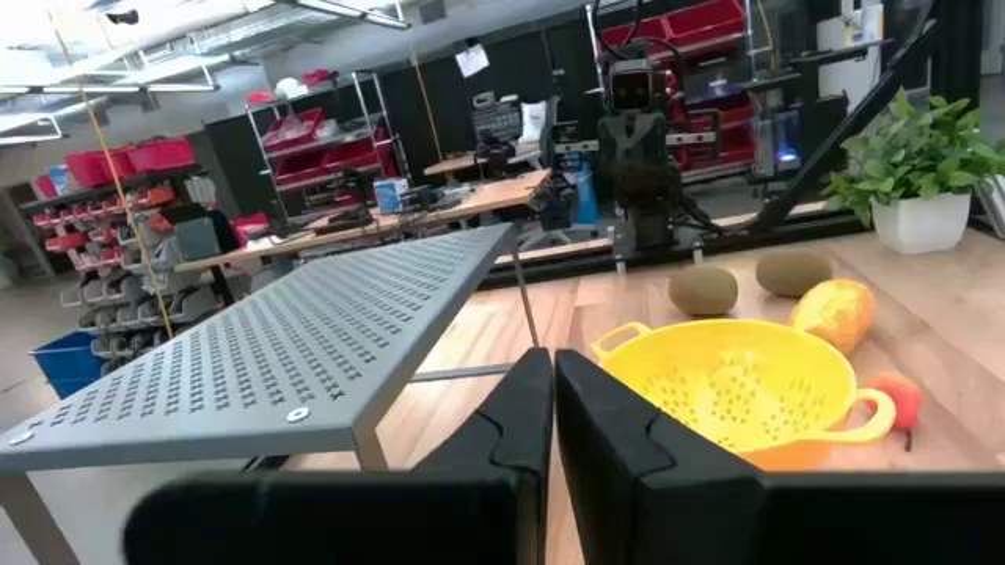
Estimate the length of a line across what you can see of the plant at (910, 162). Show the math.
Physical span ≈ 10.8 cm
Opposite edges: (891, 103), (922, 197)
Span in the image = sqrt((922 - 891)^2 + (197 - 103)^2) = 99 px
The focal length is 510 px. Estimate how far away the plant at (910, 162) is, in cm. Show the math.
Distance from the camera = focal length * physical span / span in the image = 510 * 10.8 / 99 = 55.6 cm
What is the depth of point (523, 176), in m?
2.538
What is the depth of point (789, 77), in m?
3.397
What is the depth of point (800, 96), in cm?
350.9
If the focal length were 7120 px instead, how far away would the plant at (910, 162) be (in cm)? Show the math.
Distance from the camera = focal length * physical span / span in the image = 7120 * 10.8 / 99 = 776.7 cm
